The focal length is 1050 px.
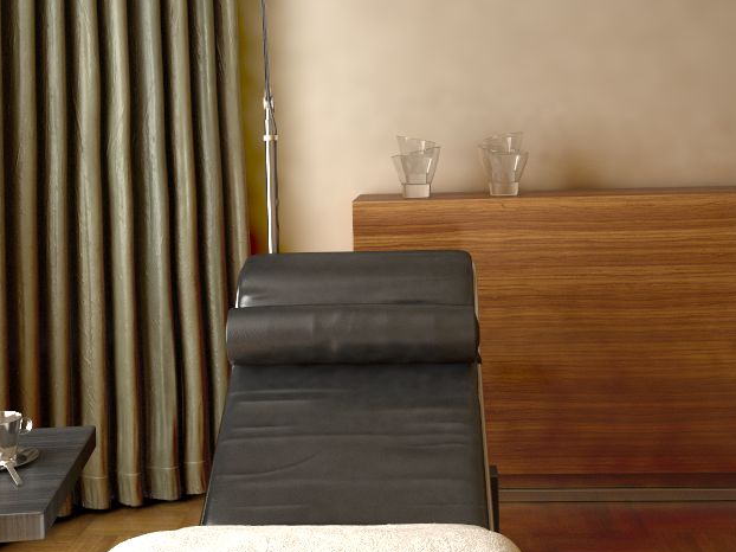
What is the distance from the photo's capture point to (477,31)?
341 centimetres

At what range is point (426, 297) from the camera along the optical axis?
2.47 metres

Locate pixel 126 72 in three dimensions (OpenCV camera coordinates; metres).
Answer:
(-0.71, -0.59, 3.01)

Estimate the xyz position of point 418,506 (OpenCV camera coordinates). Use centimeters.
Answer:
(10, 45, 211)

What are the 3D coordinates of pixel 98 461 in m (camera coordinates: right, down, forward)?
(-0.78, 0.54, 3.12)

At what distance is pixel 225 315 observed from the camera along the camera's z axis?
10.7ft

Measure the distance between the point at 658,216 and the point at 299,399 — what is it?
4.19 feet

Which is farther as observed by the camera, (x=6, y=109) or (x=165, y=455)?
(x=165, y=455)

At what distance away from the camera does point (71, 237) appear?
120 inches

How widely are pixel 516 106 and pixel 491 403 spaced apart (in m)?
0.99

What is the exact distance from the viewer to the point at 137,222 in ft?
10.3

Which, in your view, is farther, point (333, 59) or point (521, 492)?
point (333, 59)

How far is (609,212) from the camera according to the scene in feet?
9.93

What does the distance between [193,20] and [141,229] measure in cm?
66

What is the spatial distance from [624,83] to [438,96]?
614 mm

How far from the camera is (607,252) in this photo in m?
3.04

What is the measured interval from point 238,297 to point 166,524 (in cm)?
89

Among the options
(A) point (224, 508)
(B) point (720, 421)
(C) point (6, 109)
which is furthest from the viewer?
(B) point (720, 421)

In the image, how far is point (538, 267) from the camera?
3062 mm

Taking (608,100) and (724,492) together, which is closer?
(724,492)

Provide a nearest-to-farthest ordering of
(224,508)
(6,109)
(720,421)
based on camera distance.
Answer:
(224,508) → (6,109) → (720,421)

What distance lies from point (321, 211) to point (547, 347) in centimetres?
91

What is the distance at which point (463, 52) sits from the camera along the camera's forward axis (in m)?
3.42
